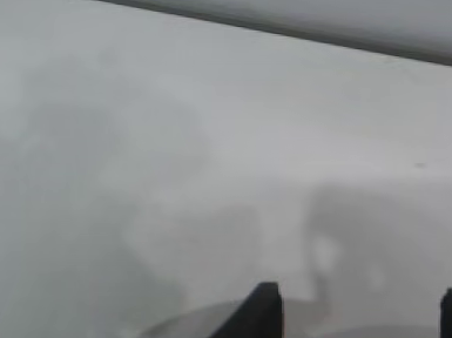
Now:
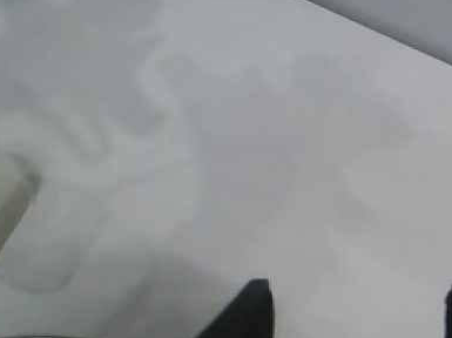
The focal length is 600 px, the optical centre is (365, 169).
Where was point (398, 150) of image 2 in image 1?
[221, 209]
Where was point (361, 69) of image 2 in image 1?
[153, 90]
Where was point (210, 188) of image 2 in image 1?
out of view
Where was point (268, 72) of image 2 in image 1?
[27, 139]
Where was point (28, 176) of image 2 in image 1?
out of view
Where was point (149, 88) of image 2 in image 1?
out of view
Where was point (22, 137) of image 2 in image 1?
out of view
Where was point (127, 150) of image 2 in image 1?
out of view
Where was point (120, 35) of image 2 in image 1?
out of view
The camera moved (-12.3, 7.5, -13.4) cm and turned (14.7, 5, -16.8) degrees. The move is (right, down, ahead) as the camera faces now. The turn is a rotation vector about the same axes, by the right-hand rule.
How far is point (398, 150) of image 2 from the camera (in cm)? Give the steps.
In image 1: (221, 209)
Lens distortion: small
Without the rotation = (221, 209) rotated by (-14.7, -5, 16.8) degrees = (128, 315)
Shift in x = 128 - 398 = -270 px
Pixels from centre = 128 - 365 = -237 px
Depth = (focal length * move right - pixels from centre * move ahead) / shift = (600 * (-12.3) - (-237) * (-13.4)) / (-270) = (-7380 - 3175.8) / (-270) = -10555.8 / (-270) = 39.1 cm
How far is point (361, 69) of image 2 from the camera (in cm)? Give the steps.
In image 1: (153, 90)
Lens distortion: small
Without the rotation = (153, 90) rotated by (-14.7, -5, 16.8) degrees = (106, 175)
Shift in x = 106 - 361 = -255 px
Pixels from centre = 106 - 365 = -259 px
Depth = (focal length * move right - pixels from centre * move ahead) / shift = (600 * (-12.3) - (-259) * (-13.4)) / (-255) = (-7380 - 3470.6) / (-255) = -10850.6 / (-255) = 42.6 cm
